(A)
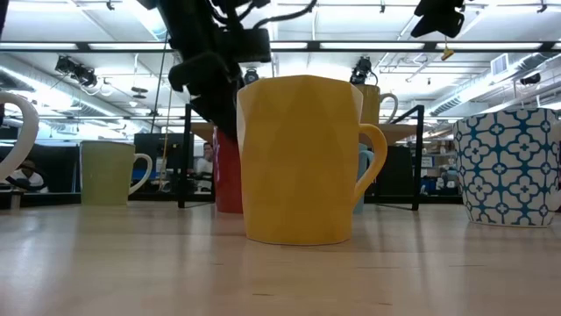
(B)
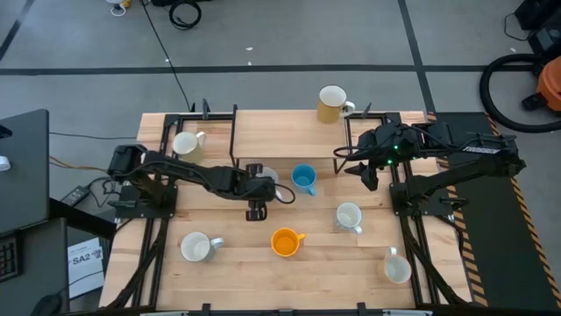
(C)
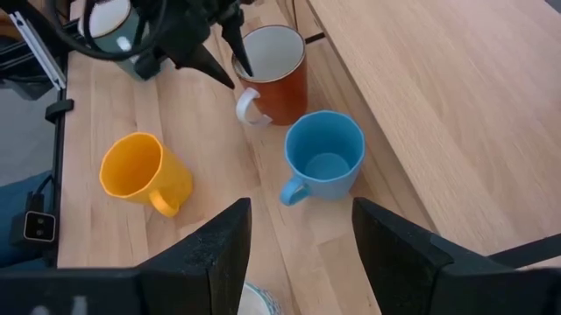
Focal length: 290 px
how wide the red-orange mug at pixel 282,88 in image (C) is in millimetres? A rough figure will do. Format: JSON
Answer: {"result_mm": 86}
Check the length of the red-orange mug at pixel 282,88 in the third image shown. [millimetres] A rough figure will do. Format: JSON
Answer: {"result_mm": 136}
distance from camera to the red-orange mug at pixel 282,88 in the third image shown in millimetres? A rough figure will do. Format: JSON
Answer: {"result_mm": 357}
